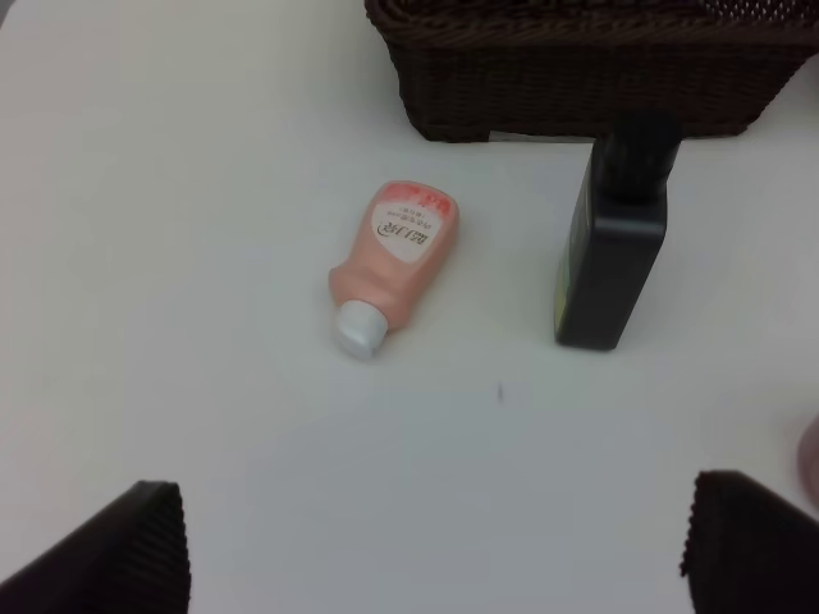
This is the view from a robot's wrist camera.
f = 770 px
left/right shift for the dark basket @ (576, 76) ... Right: 9.7 cm.
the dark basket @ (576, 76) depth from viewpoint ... 47.6 cm.
